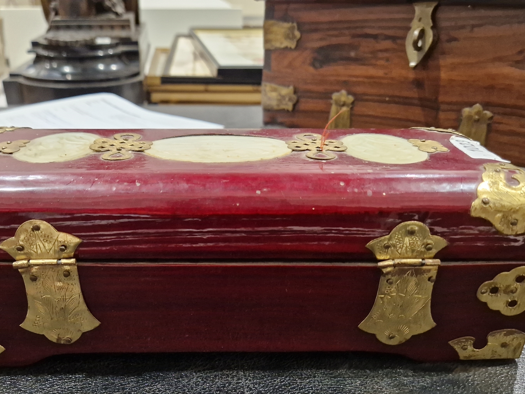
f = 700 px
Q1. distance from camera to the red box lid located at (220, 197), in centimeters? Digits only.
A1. 29.1

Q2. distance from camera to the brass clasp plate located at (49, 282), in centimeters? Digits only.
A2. 30.1

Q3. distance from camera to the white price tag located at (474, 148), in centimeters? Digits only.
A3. 34.0

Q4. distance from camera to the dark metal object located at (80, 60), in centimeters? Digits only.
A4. 62.3

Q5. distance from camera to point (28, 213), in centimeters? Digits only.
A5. 28.9

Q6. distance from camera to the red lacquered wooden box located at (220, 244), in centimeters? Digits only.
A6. 29.6

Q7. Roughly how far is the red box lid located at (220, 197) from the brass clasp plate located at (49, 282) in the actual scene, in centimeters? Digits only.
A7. 8.1

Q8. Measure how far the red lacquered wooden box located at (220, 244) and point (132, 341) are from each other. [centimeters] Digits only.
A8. 6.5

